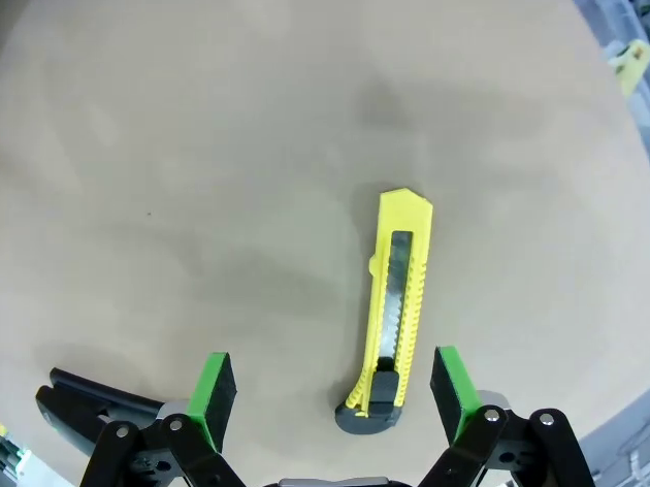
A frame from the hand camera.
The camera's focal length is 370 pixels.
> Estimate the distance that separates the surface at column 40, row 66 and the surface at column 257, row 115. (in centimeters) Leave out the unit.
12.5
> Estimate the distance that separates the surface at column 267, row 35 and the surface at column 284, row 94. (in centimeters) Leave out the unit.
2.6
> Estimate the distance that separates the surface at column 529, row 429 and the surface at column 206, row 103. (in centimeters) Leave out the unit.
16.6
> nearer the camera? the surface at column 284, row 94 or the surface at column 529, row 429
surface at column 529, row 429
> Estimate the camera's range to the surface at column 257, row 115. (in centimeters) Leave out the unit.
14.7
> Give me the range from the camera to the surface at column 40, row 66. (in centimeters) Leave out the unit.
13.7
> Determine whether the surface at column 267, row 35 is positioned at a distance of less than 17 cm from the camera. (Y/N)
Y
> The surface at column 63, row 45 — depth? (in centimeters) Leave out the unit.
13.3
